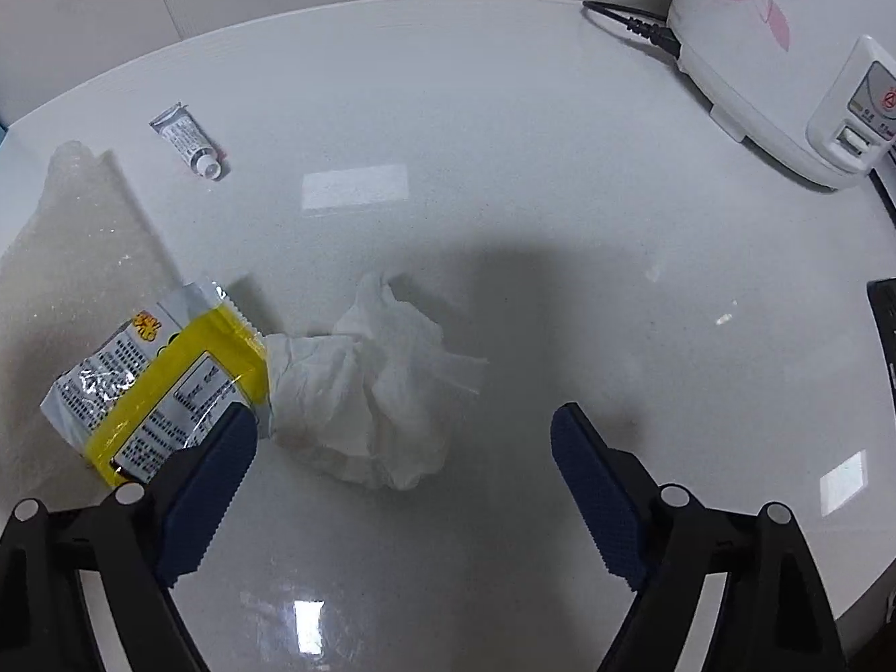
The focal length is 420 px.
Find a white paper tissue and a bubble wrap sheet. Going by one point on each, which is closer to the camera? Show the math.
White paper tissue: at (369, 403), depth ≈ 14.7 cm
Bubble wrap sheet: at (89, 261), depth ≈ 20.5 cm
Compare the depths: 14.7 < 20.5
Closer: white paper tissue
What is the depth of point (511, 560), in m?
0.13
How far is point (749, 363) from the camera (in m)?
0.16
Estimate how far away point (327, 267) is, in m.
0.19
